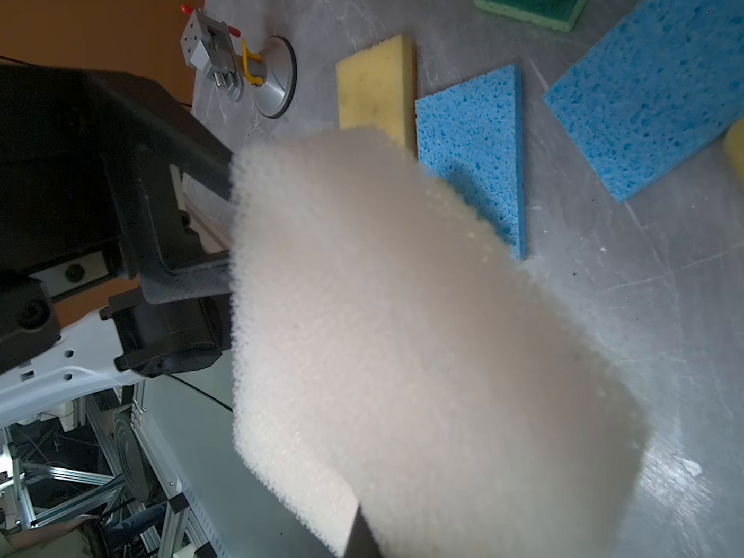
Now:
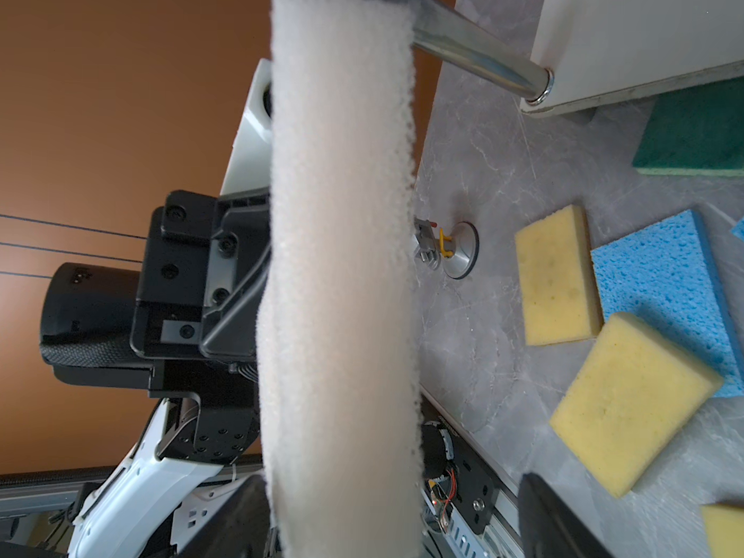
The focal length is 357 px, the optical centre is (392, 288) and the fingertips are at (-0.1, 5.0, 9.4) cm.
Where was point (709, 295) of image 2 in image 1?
[511, 165]
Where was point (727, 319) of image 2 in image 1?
[521, 191]
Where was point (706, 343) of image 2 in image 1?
[500, 214]
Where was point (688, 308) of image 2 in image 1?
[492, 177]
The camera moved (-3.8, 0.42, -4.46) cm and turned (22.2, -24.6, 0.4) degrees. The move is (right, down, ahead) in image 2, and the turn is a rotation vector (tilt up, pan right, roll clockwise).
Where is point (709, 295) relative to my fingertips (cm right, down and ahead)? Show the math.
Same point in image 1: (511, 165)
Lens distortion: small
With the camera's turn undone = (511, 165) rotated by (-22.2, 24.6, -0.4) degrees = (709, 295)
Shift in x = 709 - 709 = 0 px, too small to triangulate
Depth by eye ~ 23.7 cm
Right of the camera = (x - centre x) * depth / focal length = (709 - 392) * 23.7 / 357 = 21.0 cm
Down from the camera = (y - centre y) * depth / focal length = (295 - 288) * 23.7 / 357 = 0.5 cm
Offset = (right, down, depth) - fingertips = (21.0, 0.5, 23.7) - (-0.1, 5.0, 9.4) = (21.1, -4.5, 14.3) cm
Between the fingers? no
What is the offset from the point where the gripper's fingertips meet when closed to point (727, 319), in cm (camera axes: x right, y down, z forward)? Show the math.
Same point in image 1: (521, 191)
Lens distortion: small
With the camera's turn undone = (521, 191) rotated by (-22.2, 24.6, -0.4) degrees = (733, 325)
Shift in x = 733 - 727 = 6 px, too small to triangulate
Depth by eye ~ 23.4 cm
Right of the camera ~ 22.1 cm
Down from the camera ~ 1.9 cm
Offset = (right, down, depth) - fingertips = (22.1, 1.9, 23.4) - (-0.1, 5.0, 9.4) = (22.2, -3.1, 14.0) cm
Between the fingers? no
